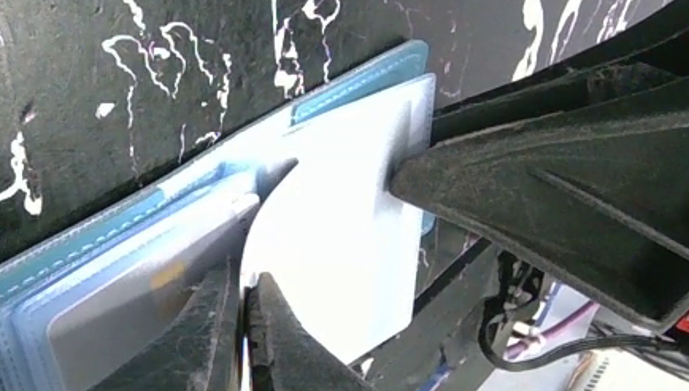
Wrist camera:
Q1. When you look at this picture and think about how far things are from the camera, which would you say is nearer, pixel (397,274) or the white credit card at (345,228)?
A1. The white credit card at (345,228) is nearer.

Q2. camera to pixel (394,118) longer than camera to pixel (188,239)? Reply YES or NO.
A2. YES

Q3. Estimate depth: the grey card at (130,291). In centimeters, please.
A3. 13.0 centimetres.

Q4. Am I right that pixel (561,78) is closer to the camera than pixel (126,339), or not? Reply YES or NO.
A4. NO

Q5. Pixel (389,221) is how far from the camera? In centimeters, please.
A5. About 20.3 centimetres.

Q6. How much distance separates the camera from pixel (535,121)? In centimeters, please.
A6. Roughly 18.2 centimetres.

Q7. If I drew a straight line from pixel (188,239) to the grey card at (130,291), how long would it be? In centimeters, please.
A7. approx 1.6 centimetres

